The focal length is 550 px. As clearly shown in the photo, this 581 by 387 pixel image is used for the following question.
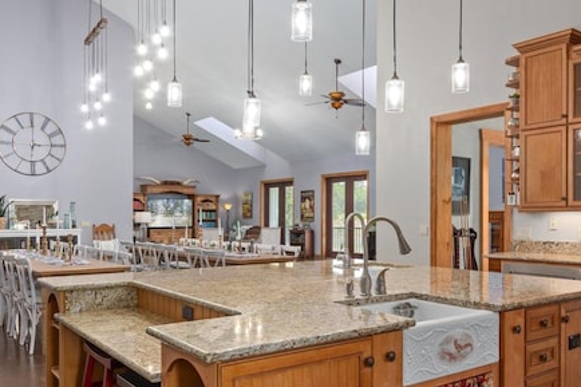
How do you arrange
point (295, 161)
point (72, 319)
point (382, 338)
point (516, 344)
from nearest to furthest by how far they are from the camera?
point (382, 338), point (516, 344), point (72, 319), point (295, 161)

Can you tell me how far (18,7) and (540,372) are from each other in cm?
1017

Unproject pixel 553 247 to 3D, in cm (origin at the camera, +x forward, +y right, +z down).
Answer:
(493, 238, 49)

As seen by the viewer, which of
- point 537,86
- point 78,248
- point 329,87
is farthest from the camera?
point 329,87

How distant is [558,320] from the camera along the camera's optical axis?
2.44 meters

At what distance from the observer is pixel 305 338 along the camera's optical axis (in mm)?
1605

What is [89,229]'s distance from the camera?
1012cm

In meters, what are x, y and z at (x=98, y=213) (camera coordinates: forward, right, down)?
(10.26, -3.57, 0.38)

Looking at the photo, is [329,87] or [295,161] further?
[295,161]

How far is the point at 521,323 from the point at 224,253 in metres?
4.52

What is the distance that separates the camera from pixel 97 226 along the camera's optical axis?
10.1m

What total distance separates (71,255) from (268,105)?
21.2 feet

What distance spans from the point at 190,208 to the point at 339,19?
29.6ft

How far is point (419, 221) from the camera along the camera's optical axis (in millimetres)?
5915

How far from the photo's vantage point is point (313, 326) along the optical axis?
175cm

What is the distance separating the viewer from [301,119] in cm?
1201

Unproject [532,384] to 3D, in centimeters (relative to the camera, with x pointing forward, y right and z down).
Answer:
(232, 104, 82)

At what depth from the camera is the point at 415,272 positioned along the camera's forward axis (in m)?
3.37

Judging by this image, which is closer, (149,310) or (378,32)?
(149,310)

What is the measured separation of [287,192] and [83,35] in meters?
6.82

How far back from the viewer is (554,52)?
4.64 m

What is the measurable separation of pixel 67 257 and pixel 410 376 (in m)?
4.92
